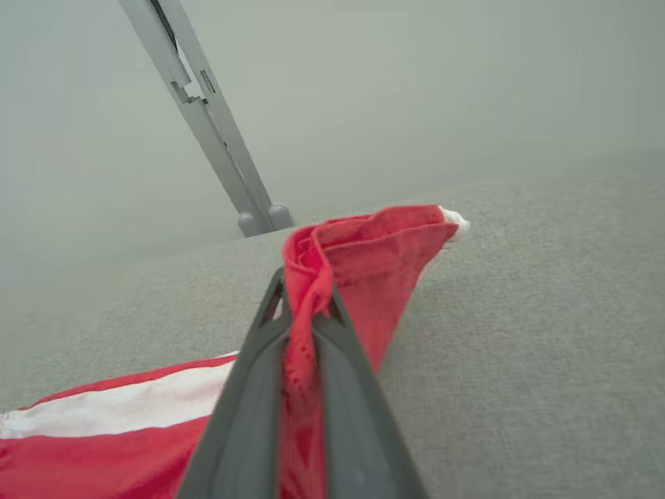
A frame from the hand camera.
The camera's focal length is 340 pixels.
Which sits further from the lens, the spot at pixel (16, 381) or the spot at pixel (508, 427)?
a) the spot at pixel (508, 427)
b) the spot at pixel (16, 381)
Answer:
b) the spot at pixel (16, 381)
Measure the straight-line distance from the spot at pixel (508, 427) to the spot at pixel (282, 36).
a) 514 mm
b) 151 mm
c) 279 mm
Answer:
a) 514 mm
whats closer to the camera the spot at pixel (416, 33) or the spot at pixel (594, 282)
a) the spot at pixel (594, 282)
b) the spot at pixel (416, 33)
Answer:
a) the spot at pixel (594, 282)
Work out how far the spot at pixel (548, 261) is from the camera's viewpoint.
a) 472 mm
b) 247 mm
c) 904 mm
Answer:
b) 247 mm
What distance is there between the spot at pixel (416, 33) and the spot at pixel (16, 381)?
a) 625 mm
b) 1325 mm
c) 295 mm
d) 139 mm
Answer:
a) 625 mm
350 mm — is the spot at pixel (282, 36) closer than that to the camera?
a) Yes
b) No
Answer:
b) No
Please report the distance between the lens and the spot at pixel (277, 66).
a) 237 mm
b) 500 mm
Answer:
b) 500 mm
Could you tell me how far apart the spot at pixel (548, 261) and the spot at pixel (594, 282) really are?
a) 15 mm
b) 28 mm
Answer:
b) 28 mm
